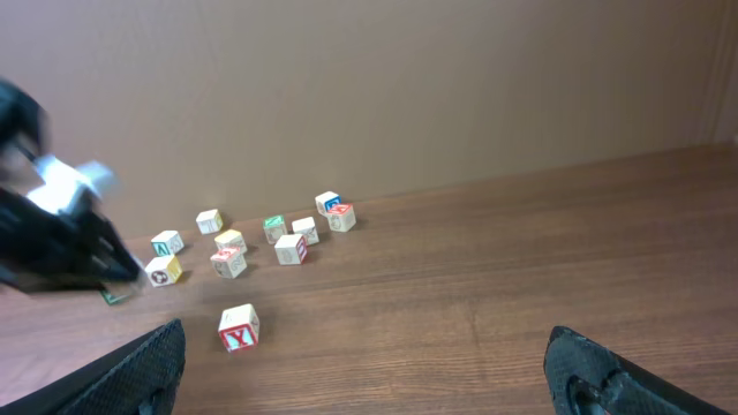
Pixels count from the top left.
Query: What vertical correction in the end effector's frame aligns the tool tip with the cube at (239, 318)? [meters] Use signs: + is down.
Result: 0.18
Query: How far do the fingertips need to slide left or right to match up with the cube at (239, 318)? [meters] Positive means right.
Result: -0.13
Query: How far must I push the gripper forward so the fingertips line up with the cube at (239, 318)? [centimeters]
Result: 22
